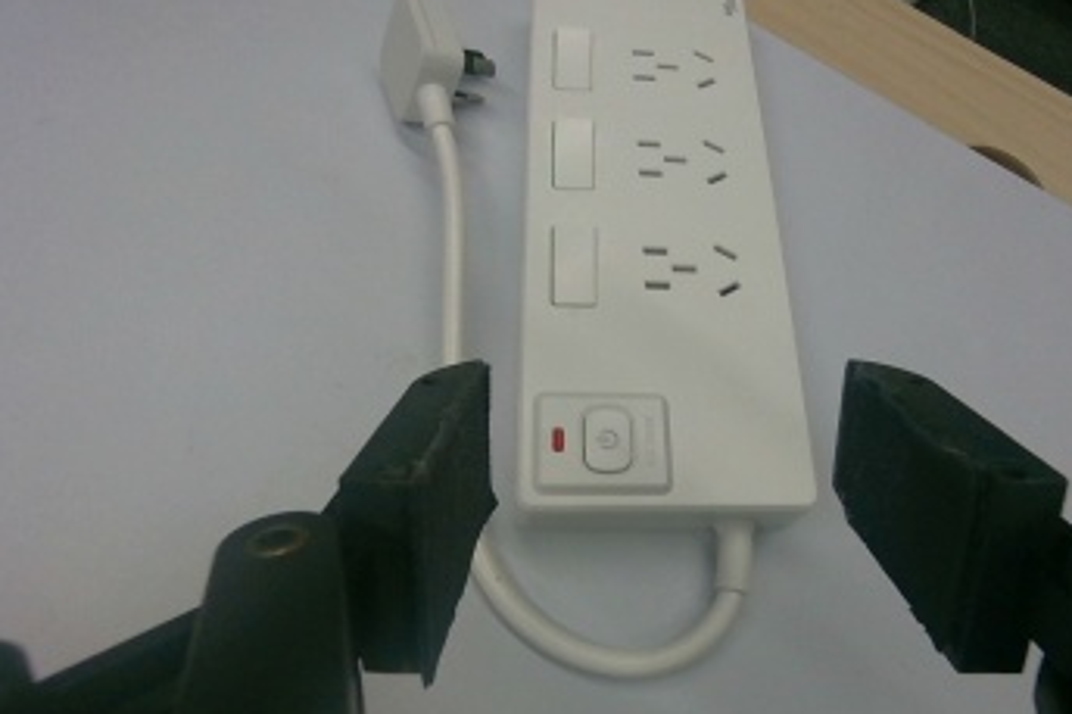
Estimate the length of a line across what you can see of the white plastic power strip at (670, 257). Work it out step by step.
True span ≈ 8.2 cm
Edges: (528, 257), (780, 257)
Span in pixels = 780 - 528 = 252 px
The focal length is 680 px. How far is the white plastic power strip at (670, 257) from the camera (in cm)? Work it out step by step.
Depth = focal length × true span / span in pixels = 680 × 8.2 / 252 = 22.1 cm
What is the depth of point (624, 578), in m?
0.20
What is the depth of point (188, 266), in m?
0.22
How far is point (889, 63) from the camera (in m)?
0.33
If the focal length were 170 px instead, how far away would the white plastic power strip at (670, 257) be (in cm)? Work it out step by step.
Depth = focal length × true span / span in pixels = 170 × 8.2 / 252 = 5.5 cm
